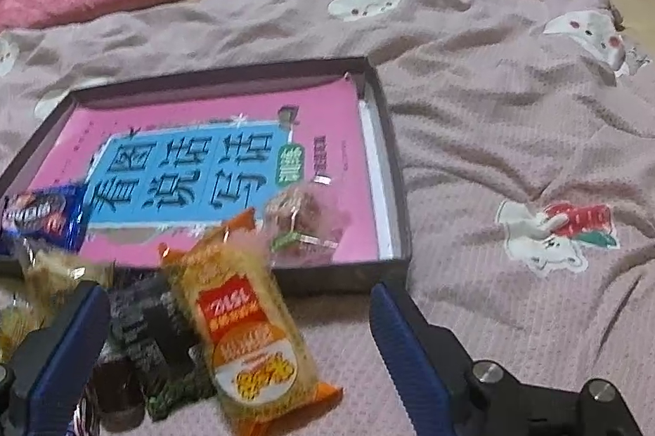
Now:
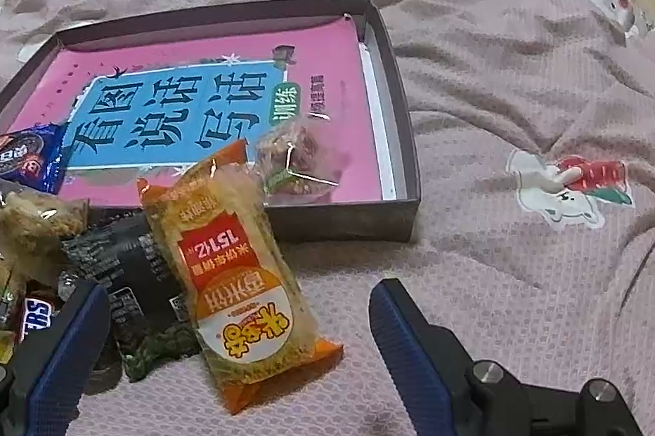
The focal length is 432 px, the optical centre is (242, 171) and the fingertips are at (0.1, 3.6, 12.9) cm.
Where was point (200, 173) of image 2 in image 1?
[214, 239]
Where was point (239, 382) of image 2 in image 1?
[251, 421]
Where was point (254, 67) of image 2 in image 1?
[260, 127]
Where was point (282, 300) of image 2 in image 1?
[288, 350]
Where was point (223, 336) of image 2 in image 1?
[237, 382]
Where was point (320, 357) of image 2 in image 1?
[323, 397]
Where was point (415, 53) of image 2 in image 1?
[411, 111]
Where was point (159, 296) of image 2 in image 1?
[179, 347]
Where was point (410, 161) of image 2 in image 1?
[403, 220]
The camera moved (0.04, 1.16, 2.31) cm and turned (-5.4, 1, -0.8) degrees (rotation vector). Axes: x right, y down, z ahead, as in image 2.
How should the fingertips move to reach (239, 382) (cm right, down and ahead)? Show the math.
In image 1: (251, 421)
Lens distortion: too large to triangulate
Depth by eye ~ 14.7 cm
Right of the camera ~ -0.1 cm
Down from the camera ~ 7.9 cm
From the fingertips = (right, down, depth) - fingertips = (-0.1, 7.9, 14.7) - (0.1, 3.6, 12.9) = (-0.2, 4.3, 1.8) cm
Would closing now pinch that exact spot? no
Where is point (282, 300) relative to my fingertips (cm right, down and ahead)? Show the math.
In image 1: (288, 350)
Lens distortion: small
Without the rotation = (288, 350) rotated by (5.4, -1, 0.8) degrees = (277, 304)
Shift in x = 277 - 282 = -5 px, too small to triangulate
Depth by eye ~ 15.1 cm
Right of the camera ~ 1.4 cm
Down from the camera ~ 4.7 cm
From the fingertips = (right, down, depth) - fingertips = (1.4, 4.7, 15.1) - (0.1, 3.6, 12.9) = (1.3, 1.1, 2.2) cm
Would closing now pinch that exact spot? no
